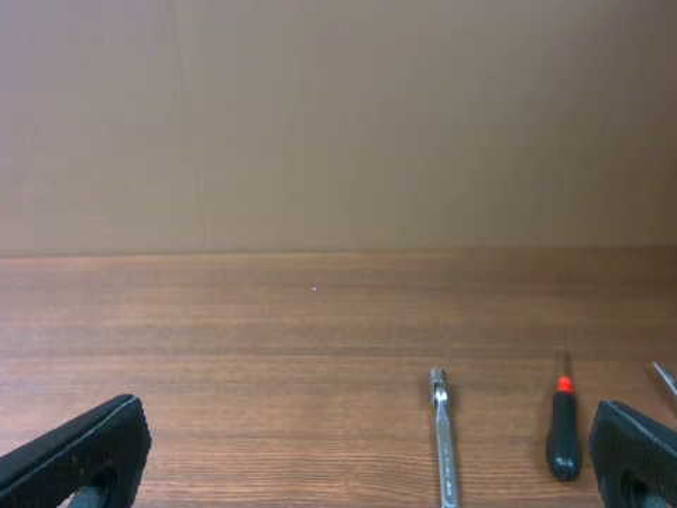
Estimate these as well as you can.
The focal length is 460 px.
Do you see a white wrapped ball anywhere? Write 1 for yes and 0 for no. 0
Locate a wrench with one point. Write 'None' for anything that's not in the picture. (444,431)
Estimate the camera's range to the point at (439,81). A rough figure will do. 21 inches
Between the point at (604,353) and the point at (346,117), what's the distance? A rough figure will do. 15 inches
